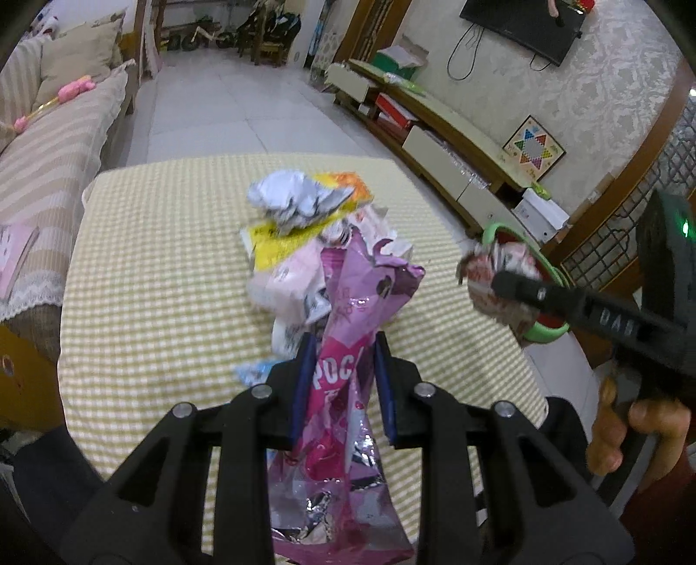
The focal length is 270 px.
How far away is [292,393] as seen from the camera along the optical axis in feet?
0.260

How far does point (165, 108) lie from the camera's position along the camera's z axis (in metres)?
1.194

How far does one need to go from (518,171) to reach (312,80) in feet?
6.388

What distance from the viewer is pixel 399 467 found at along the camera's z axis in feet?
0.630

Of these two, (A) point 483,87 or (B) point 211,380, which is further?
(A) point 483,87

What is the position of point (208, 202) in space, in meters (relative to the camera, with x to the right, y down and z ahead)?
(-0.173, -0.088, 0.294)

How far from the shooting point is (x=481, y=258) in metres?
0.181

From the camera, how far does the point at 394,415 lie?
7.2 centimetres

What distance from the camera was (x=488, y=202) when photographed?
3.759 ft

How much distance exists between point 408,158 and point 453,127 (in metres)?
0.363

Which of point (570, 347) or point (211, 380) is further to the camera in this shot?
point (570, 347)

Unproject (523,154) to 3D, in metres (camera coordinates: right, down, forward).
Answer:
(1.017, -0.685, 1.189)

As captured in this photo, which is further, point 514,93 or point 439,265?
point 514,93

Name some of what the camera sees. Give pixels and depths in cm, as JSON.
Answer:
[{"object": "pink snack wrapper", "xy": [348, 347], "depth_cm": 10.0}, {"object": "checked table", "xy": [152, 260], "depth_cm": 22.5}]

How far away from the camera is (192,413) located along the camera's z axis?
0.206ft

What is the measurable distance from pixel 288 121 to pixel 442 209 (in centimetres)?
106.4

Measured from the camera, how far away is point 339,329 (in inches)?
3.99

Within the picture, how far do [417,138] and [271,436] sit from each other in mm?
1568
